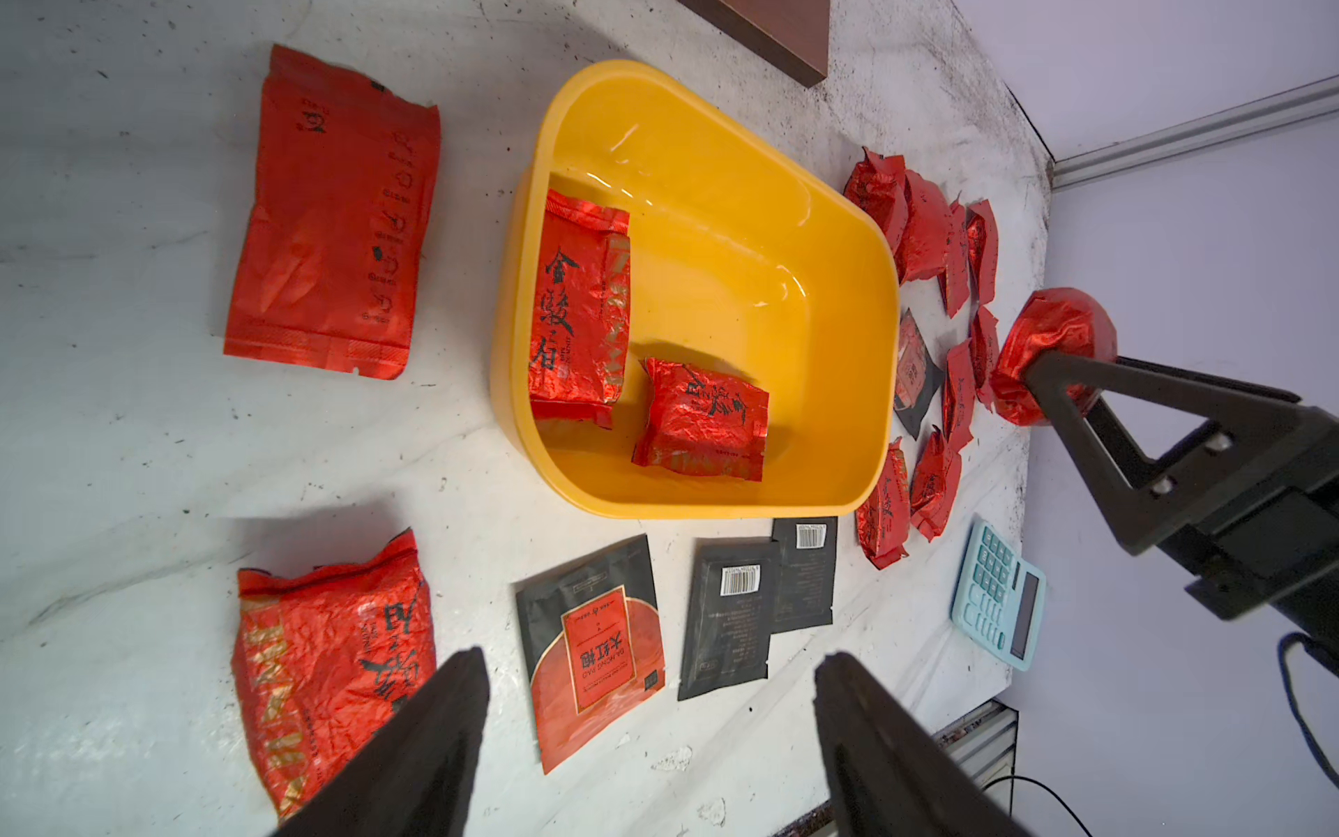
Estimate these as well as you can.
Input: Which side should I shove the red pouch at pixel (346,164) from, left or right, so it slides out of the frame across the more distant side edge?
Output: left
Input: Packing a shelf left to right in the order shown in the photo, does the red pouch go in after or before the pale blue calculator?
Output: before
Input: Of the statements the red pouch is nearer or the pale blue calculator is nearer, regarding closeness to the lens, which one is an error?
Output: the pale blue calculator is nearer
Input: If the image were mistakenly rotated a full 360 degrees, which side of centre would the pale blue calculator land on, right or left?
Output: right
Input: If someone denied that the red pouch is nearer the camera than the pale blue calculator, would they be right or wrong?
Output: wrong
